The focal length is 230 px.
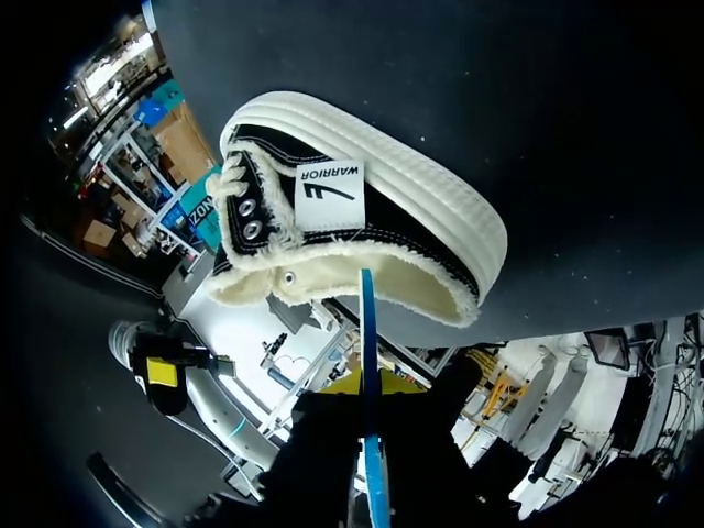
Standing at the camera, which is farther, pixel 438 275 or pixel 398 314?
pixel 398 314

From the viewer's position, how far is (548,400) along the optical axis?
5.802 ft

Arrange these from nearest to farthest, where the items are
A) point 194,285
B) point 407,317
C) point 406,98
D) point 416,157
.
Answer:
point 406,98 < point 416,157 < point 407,317 < point 194,285

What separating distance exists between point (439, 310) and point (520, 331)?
0.326 feet

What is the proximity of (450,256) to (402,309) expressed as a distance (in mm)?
277

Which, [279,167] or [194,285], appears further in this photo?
[194,285]

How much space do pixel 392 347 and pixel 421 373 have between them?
0.845 feet

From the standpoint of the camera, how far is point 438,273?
98 millimetres

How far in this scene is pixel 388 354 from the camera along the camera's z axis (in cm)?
137.9

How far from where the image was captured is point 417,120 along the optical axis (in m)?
0.090

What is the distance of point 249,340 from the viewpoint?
2.699 m

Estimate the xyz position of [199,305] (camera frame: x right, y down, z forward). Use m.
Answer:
(-2.345, 0.354, 2.632)

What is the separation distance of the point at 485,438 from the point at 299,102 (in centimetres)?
385.1

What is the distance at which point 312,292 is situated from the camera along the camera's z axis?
165 mm

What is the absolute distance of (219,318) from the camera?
2673 millimetres

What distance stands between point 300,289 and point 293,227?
0.235ft

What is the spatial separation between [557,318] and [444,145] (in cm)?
13.4

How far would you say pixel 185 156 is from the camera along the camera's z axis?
0.569m

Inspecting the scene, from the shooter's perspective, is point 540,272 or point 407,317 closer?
point 540,272

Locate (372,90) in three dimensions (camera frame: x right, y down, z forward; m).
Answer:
(0.003, -0.096, 0.088)

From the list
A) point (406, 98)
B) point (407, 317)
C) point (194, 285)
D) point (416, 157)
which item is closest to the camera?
point (406, 98)

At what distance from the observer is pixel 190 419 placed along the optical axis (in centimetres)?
169.2

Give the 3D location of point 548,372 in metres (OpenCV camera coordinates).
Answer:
(1.455, 0.737, 1.313)
